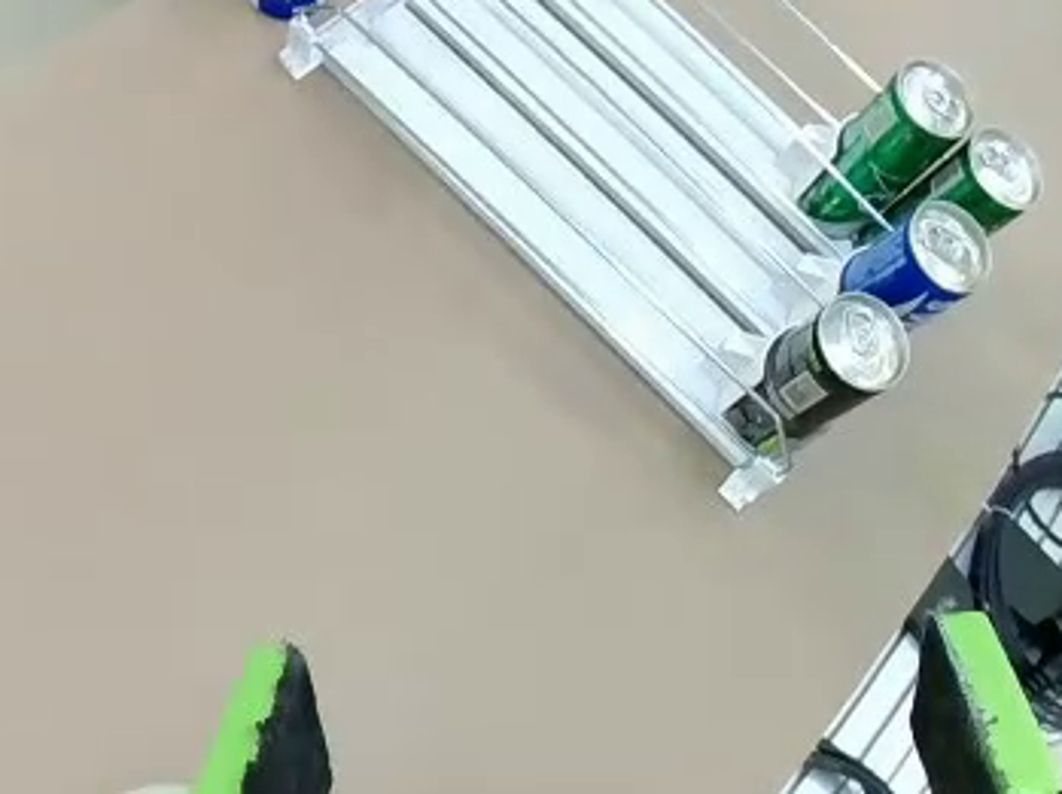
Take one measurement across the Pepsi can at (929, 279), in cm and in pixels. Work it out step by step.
Actual size ≈ 4.9 cm
Edge pixels: (892, 232), (950, 306)
Size in pixels = √((950 − 892)² + (306 − 232)²) = 94 px
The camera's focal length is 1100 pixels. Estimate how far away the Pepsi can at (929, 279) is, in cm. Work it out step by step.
Depth = focal length × actual size / size in pixels = 1100 × 4.9 / 94 = 57.3 cm
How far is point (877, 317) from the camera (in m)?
0.537
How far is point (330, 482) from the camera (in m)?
0.568
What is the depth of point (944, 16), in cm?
80.4
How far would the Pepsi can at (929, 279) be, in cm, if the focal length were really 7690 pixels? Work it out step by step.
Depth = focal length × actual size / size in pixels = 7690 × 4.9 / 94 = 400.9 cm
